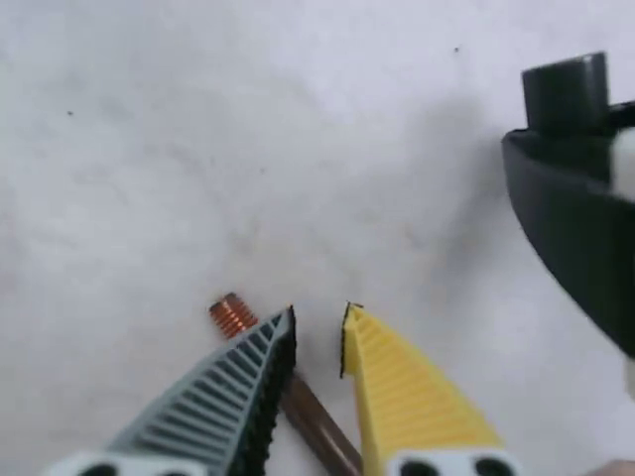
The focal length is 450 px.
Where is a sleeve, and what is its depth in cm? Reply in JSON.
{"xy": [566, 95], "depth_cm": 11.4}
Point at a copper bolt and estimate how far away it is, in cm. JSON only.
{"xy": [229, 315], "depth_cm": 13.9}
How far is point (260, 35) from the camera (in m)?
0.14
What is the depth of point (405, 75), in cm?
14.7
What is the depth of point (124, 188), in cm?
14.1
